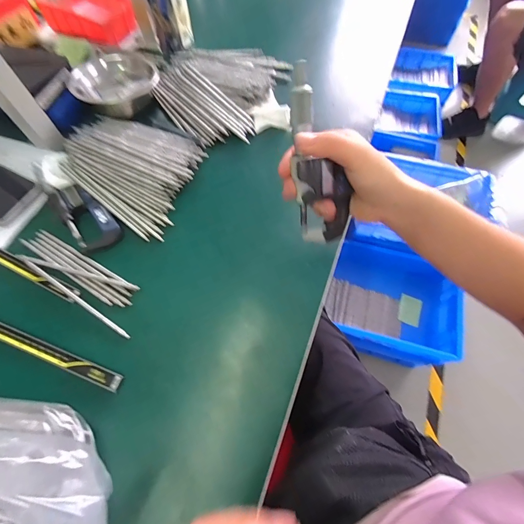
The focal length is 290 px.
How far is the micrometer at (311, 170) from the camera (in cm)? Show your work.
Opposite edges: (299, 59), (331, 242)
Physical span ≈ 16.7 cm
Span in the image = √((331 - 299)² + (242 - 59)²) = 186 px
Distance from the camera = focal length × physical span / span in the image = 290 × 16.7 / 186 = 26.0 cm
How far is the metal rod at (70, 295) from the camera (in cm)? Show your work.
Opposite edges: (19, 256), (129, 338)
Physical span ≈ 15.9 cm
Span in the image = √((129 - 19)² + (338 - 256)²) = 137 px
Distance from the camera = focal length × physical span / span in the image = 290 × 15.9 / 137 = 33.7 cm
